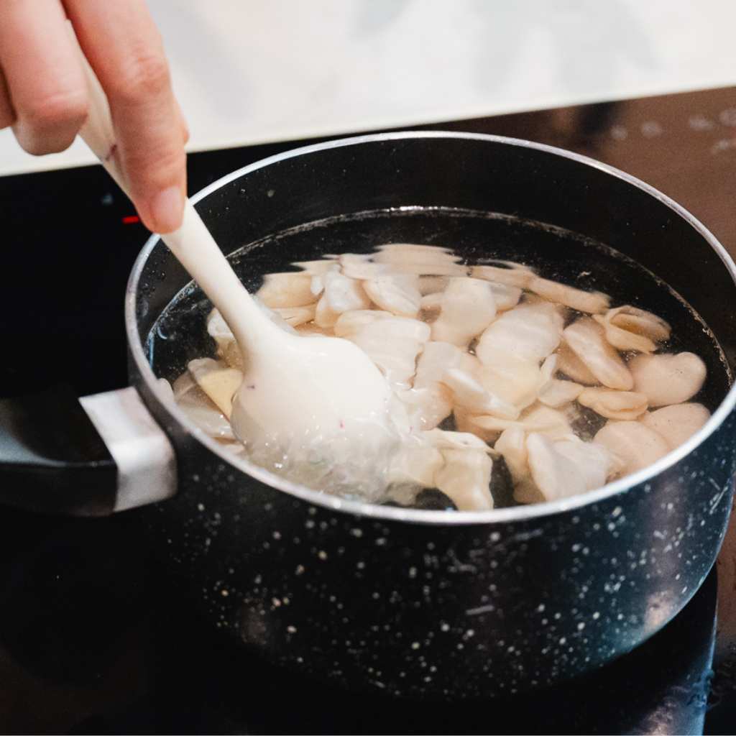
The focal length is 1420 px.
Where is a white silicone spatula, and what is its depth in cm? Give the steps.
Location: (272, 354)
Opposite edges: (80, 51), (348, 442)
Size in pixels = sqrt((348 - 80)^2 + (442 - 51)^2) = 474 px
Actual size: about 13.6 cm
Distance = focal length * actual size / size in pixels = 1420 * 13.6 / 474 = 40.7 cm
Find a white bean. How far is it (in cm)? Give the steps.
Location: (632, 445)
Opposite edges: (596, 433), (665, 454)
Size in pixels = sqrt((665 - 596)^2 + (454 - 433)^2) = 72 px
Actual size: about 2.1 cm
Distance = focal length * actual size / size in pixels = 1420 * 2.1 / 72 = 41.4 cm
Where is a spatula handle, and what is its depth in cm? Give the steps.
Location: (182, 238)
Opposite edges: (70, 26), (259, 337)
Size in pixels = sqrt((259 - 70)^2 + (337 - 26)^2) = 364 px
Actual size: about 10.3 cm
Distance = focal length * actual size / size in pixels = 1420 * 10.3 / 364 = 40.2 cm
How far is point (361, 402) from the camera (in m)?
0.41
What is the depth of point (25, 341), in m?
0.50
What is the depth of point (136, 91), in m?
0.36
